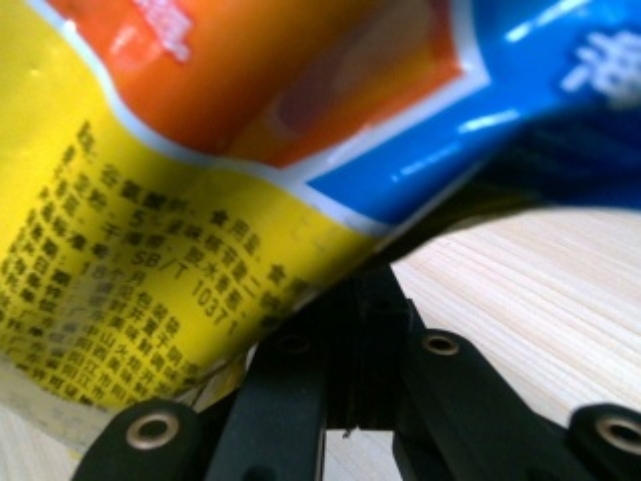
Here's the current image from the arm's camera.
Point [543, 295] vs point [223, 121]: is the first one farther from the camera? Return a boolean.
True

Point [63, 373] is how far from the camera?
Approx. 0.088 m

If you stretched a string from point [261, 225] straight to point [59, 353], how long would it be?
Approx. 0.053 m

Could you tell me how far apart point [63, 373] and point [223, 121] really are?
Approx. 0.066 m

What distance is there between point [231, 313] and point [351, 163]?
Approx. 0.035 m

